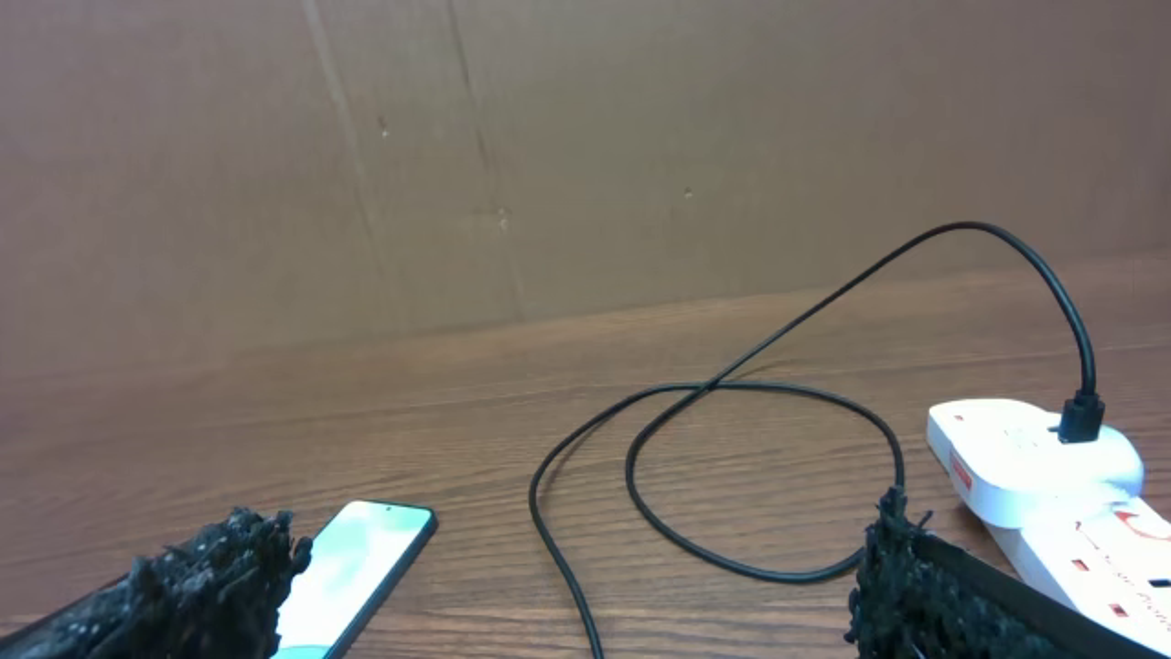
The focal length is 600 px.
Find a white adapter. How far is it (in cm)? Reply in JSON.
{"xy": [1051, 491], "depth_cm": 26.0}
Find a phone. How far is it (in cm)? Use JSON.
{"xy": [368, 546], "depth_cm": 36.9}
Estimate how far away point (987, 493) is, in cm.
27.2
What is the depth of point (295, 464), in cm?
48.7
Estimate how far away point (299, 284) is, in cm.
69.0
